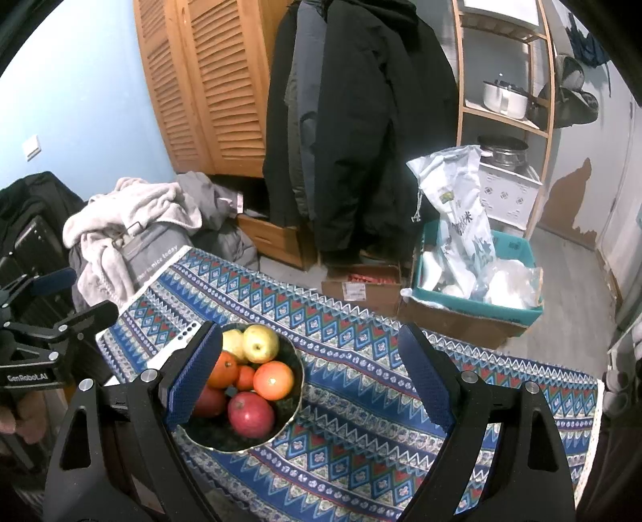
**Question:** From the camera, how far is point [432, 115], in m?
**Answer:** Estimated at 0.479 metres.

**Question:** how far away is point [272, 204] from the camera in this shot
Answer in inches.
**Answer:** 29.7 inches from the camera.

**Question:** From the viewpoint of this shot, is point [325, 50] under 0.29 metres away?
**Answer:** Nope.

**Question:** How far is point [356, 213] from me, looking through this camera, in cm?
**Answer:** 65.0 centimetres, roughly.

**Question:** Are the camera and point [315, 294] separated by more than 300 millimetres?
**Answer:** Yep.

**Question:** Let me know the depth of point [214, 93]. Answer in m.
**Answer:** It's about 0.670 metres away.

